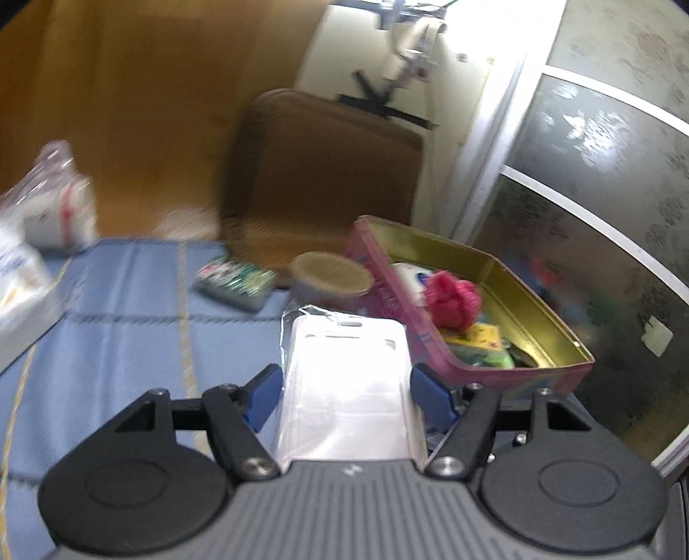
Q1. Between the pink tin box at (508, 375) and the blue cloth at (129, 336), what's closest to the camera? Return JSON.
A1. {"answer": "blue cloth"}

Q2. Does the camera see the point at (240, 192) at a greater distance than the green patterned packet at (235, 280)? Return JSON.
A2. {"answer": true}

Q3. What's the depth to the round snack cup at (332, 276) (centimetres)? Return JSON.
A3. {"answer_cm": 34.2}

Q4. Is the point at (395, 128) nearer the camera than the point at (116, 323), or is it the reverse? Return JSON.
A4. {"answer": "point at (116, 323)"}

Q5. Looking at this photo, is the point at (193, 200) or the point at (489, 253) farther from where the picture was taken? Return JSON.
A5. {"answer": "point at (489, 253)"}

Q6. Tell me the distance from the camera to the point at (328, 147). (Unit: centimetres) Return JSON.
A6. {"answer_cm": 48.3}

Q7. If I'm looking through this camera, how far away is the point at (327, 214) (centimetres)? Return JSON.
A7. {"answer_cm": 54.1}

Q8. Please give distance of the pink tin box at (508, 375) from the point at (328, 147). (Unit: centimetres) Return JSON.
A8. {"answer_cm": 42.3}

